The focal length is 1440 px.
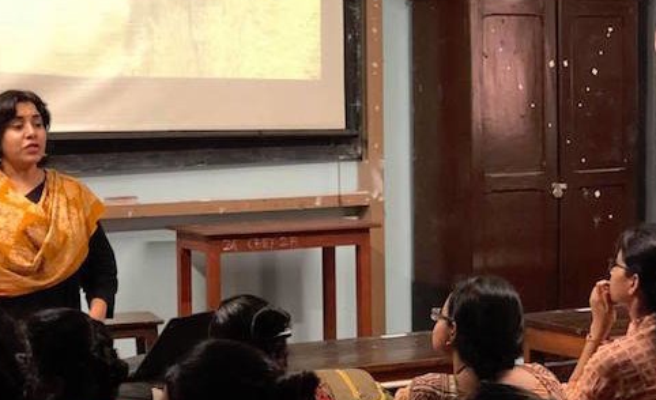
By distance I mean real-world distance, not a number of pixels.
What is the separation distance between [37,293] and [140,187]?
5.78 ft

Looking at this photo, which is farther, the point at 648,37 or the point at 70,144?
the point at 648,37

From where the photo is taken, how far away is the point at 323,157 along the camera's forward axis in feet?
21.0

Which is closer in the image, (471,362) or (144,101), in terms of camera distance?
(471,362)

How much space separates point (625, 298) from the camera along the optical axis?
10.4ft

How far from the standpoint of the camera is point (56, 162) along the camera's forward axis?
225 inches

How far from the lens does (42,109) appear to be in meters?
4.13

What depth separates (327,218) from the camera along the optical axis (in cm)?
640

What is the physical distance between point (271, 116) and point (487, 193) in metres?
1.01

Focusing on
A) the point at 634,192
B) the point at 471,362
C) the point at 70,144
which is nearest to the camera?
the point at 471,362

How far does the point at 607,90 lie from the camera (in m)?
6.65

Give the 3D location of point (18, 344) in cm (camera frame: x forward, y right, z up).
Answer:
(169, -36, -17)

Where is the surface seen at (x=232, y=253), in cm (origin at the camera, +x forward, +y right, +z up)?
(625, -42, -23)

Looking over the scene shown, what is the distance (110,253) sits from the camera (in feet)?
14.0

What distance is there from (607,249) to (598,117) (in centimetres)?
61

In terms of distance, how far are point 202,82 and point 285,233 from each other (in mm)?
778

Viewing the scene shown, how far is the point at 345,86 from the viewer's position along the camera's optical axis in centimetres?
635

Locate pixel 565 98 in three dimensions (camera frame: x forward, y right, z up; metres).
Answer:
(6.53, 1.08, 0.46)

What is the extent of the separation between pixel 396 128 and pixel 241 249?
133 centimetres

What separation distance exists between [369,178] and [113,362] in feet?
13.6

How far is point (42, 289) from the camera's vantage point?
13.8 ft

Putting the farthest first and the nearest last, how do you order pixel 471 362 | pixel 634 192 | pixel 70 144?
pixel 634 192
pixel 70 144
pixel 471 362
